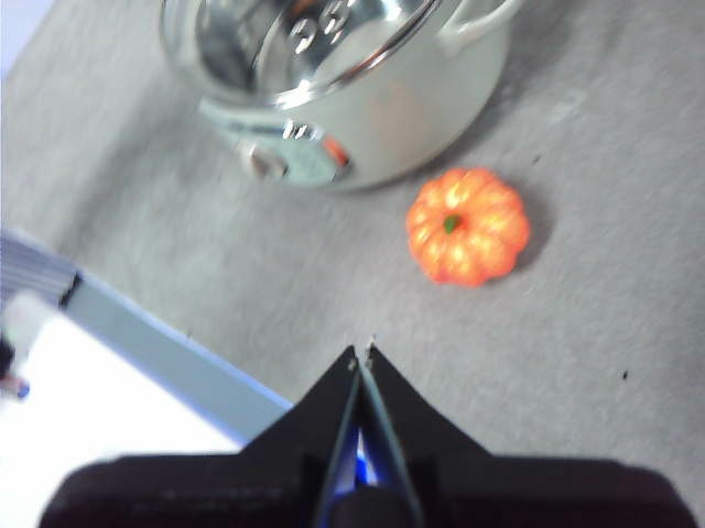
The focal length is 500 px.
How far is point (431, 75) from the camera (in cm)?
31.7
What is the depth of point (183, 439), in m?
0.419
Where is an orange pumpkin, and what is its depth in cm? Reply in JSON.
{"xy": [468, 230], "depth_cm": 32.5}
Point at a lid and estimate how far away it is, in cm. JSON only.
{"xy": [250, 52], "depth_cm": 45.1}
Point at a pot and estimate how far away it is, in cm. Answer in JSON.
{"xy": [338, 94], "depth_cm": 30.0}
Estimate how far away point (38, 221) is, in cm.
59.1
